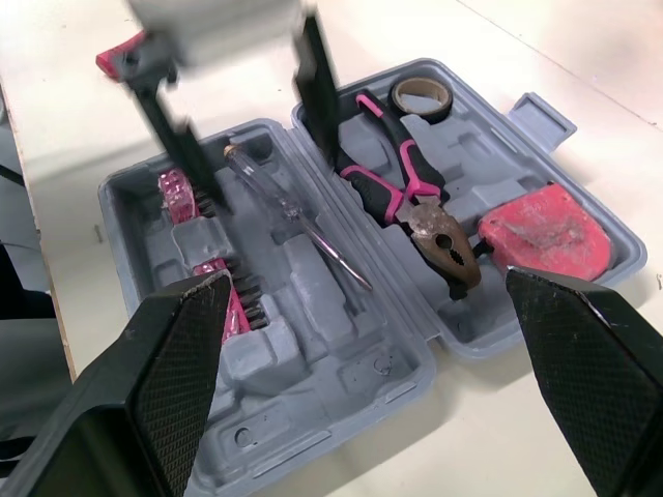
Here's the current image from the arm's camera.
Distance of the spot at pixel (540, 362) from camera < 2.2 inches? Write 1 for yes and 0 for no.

0

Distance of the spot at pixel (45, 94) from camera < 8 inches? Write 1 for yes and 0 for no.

0

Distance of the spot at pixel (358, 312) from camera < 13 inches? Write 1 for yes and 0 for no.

1

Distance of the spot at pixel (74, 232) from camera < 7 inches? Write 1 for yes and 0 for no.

0

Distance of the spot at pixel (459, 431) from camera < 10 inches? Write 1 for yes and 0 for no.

1

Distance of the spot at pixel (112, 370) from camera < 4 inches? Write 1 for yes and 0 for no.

1

